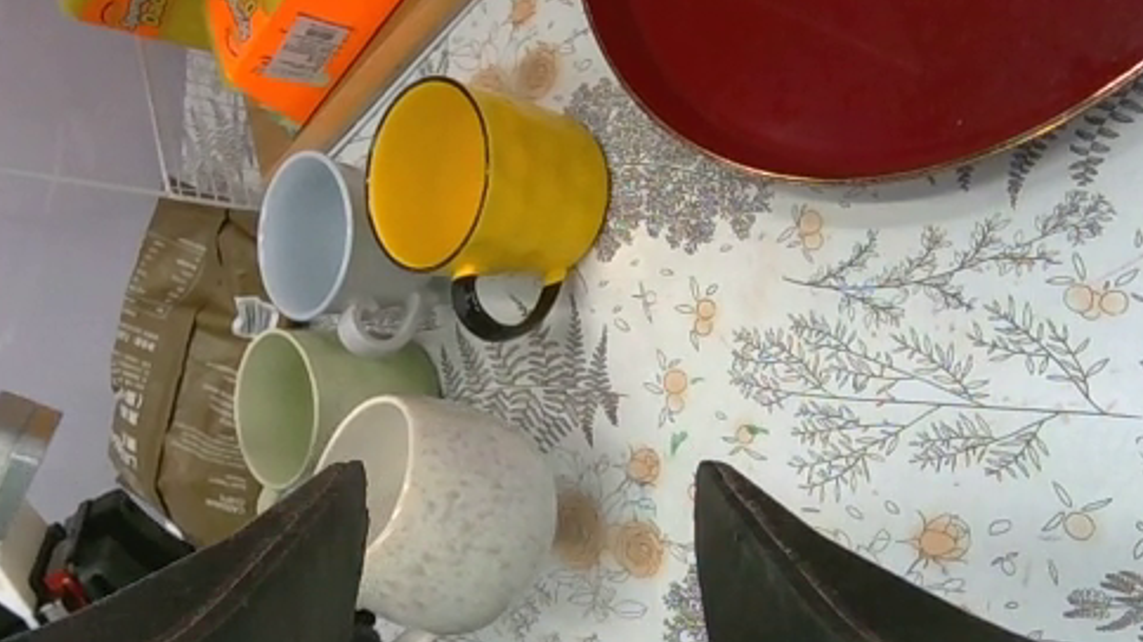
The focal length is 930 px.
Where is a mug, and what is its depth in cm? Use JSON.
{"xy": [485, 185], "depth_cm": 39.2}
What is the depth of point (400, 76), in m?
0.566
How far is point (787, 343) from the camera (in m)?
0.388
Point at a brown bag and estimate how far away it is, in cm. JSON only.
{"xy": [175, 352], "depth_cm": 66.0}
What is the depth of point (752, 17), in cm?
39.3
